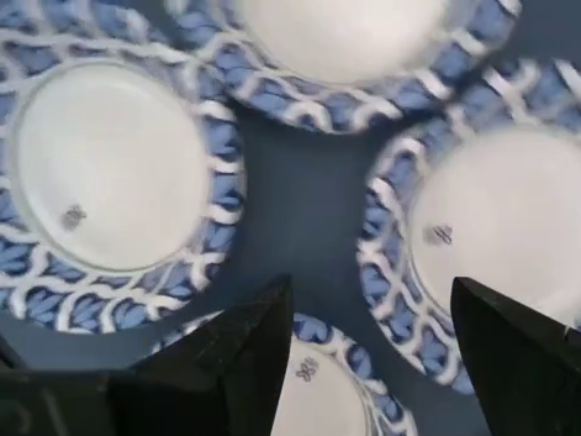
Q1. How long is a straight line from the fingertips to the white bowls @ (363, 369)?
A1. 11.0 centimetres

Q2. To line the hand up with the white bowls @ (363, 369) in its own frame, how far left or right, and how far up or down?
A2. right 0.4 centimetres; down 8.6 centimetres

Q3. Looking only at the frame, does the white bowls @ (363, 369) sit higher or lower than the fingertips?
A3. lower

